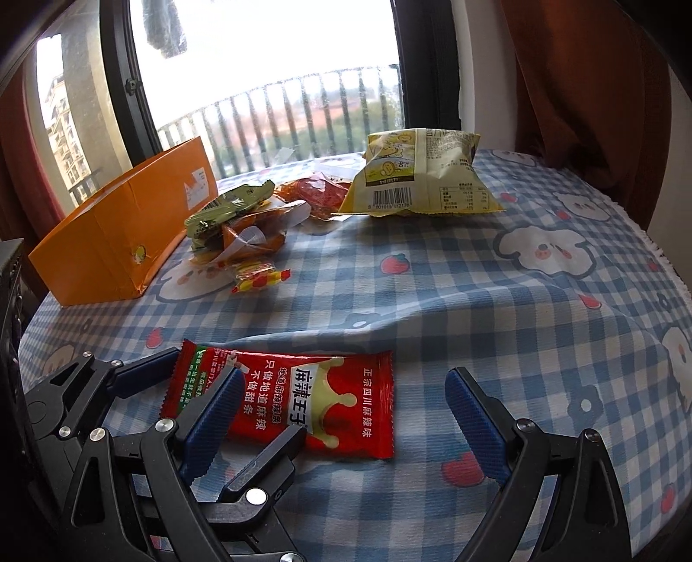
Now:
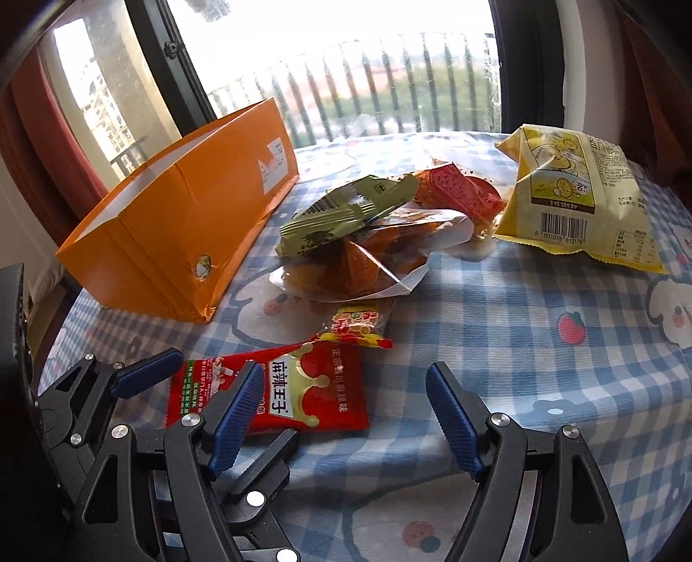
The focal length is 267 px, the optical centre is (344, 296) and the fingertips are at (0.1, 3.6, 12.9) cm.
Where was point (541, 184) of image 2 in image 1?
[372, 170]
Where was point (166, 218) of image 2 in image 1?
[119, 215]
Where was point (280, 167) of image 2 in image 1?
[202, 190]
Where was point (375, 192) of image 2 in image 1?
[247, 194]
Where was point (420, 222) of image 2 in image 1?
[269, 209]
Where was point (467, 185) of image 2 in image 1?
[327, 186]
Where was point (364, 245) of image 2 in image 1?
[233, 228]
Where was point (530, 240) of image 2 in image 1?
[364, 212]
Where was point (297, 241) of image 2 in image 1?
[194, 226]
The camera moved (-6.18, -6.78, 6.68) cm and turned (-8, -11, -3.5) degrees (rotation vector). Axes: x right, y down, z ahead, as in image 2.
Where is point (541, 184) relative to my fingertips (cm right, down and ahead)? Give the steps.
In image 1: (372, 170)
Lens distortion: too large to triangulate
Estimated depth ≈ 13.7 cm
Right of the camera ≈ 13.8 cm
Down from the camera ≈ -7.9 cm
From the fingertips = (right, down, depth) − fingertips = (13.8, -7.9, 13.7) − (0.1, 3.6, 12.9) = (13.7, -11.5, 0.8) cm
If I closed now, would that point be between the fingertips? no
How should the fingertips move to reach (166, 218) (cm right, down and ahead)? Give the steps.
In image 1: (119, 215)
Lens distortion: too large to triangulate
Estimated depth ≈ 14.2 cm
Right of the camera ≈ -11.8 cm
Down from the camera ≈ -5.2 cm
From the fingertips = (right, down, depth) − fingertips = (-11.8, -5.2, 14.2) − (0.1, 3.6, 12.9) = (-11.9, -8.8, 1.3) cm
If I closed now, would that point be between the fingertips? no
